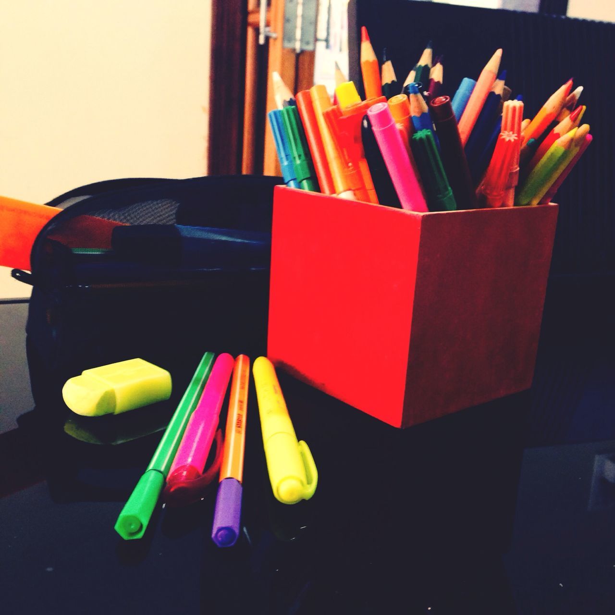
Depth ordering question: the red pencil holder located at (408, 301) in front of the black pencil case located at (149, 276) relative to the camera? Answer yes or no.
Yes
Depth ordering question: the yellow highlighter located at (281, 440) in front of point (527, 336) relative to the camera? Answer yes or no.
Yes
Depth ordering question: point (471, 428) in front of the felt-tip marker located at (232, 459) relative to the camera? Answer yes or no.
No
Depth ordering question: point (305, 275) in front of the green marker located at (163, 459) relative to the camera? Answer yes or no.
No
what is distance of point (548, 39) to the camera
About 58.6 cm
